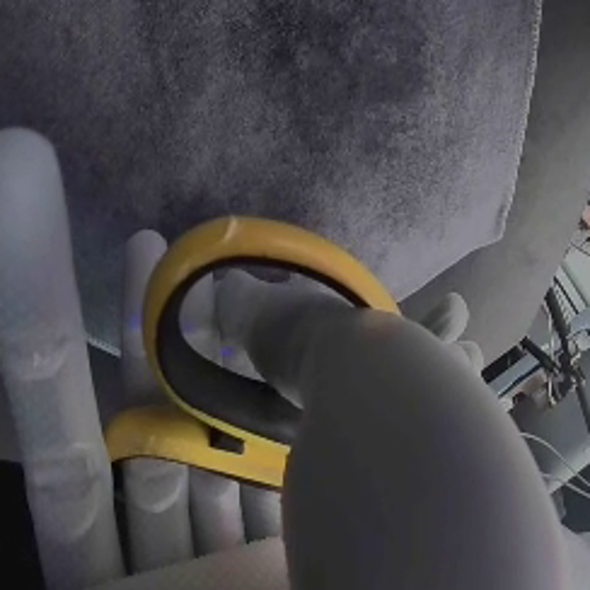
**camera distance: the spot at pixel (218, 117) less than the spot at pixel (429, 257)? (Y/N)**
Y

**Next: depth of the spot at pixel (395, 199) minus depth of the spot at pixel (165, 124). Answer in cm. Number only.**
8.0

**Going by depth from the camera, is the spot at pixel (542, 187) the nearer one relative to the spot at pixel (221, 90)? (Y/N)**
N

**Estimate how far from the lens the spot at pixel (562, 172) is. Answer in cm. Number only.**
25.1

